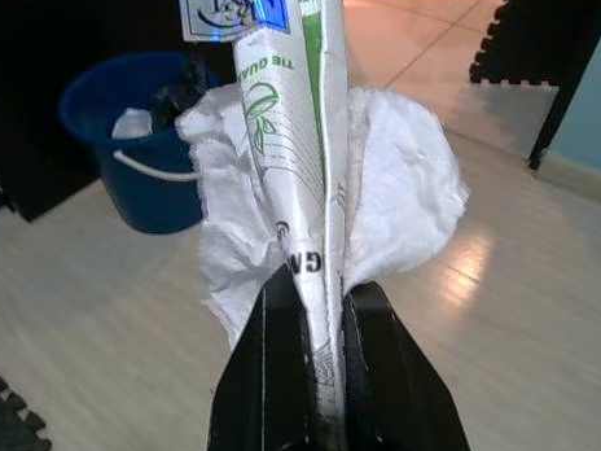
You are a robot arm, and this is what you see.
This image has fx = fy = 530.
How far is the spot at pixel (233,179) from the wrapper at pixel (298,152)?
0.038 m

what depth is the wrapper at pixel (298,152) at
0.097 m

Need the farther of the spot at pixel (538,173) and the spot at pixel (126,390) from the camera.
the spot at pixel (538,173)

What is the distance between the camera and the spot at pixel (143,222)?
1.071 m

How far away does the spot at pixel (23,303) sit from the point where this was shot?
0.992 m

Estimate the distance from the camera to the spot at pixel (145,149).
0.889 m

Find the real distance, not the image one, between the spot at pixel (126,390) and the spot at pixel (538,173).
0.964 m

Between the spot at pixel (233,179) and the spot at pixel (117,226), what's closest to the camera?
the spot at pixel (233,179)

